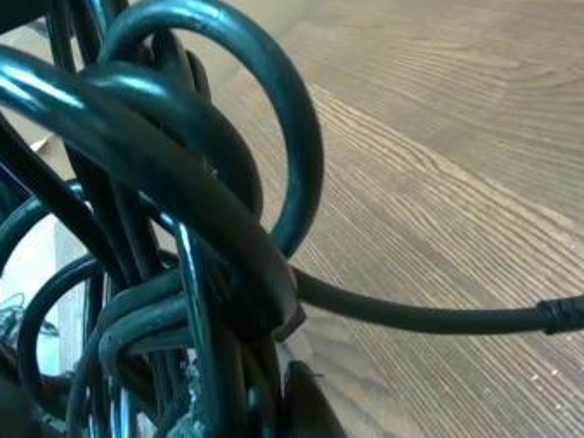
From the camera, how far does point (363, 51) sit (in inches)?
28.01

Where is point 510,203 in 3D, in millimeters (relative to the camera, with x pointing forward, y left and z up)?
(418, -159, 12)

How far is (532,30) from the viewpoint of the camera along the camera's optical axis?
1.783 ft

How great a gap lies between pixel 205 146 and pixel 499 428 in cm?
30.1

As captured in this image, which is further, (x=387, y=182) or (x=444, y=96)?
(x=444, y=96)

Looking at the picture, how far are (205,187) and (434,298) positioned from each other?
35.5 cm

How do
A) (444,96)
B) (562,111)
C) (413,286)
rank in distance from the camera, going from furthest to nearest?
(444,96) → (562,111) → (413,286)

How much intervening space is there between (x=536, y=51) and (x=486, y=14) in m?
0.112

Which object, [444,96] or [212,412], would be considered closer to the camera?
[212,412]

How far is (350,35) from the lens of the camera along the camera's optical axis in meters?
0.759

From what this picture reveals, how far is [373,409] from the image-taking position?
367mm

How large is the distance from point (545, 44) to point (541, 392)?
34.1cm

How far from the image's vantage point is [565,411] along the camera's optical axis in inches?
12.09

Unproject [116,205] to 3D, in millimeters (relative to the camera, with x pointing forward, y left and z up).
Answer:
(91, 29, 2)

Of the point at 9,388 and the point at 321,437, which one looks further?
the point at 9,388

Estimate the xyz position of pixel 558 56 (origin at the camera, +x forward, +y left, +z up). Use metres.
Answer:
(0.499, -0.236, 0.145)

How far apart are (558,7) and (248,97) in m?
0.420

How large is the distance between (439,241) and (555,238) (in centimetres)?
8.1

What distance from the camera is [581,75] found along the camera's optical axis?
0.466 meters

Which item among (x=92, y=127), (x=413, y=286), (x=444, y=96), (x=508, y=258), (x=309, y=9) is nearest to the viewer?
(x=92, y=127)

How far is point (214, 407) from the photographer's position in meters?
0.073

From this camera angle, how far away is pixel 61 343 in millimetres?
618

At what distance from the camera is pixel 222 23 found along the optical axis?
76 millimetres
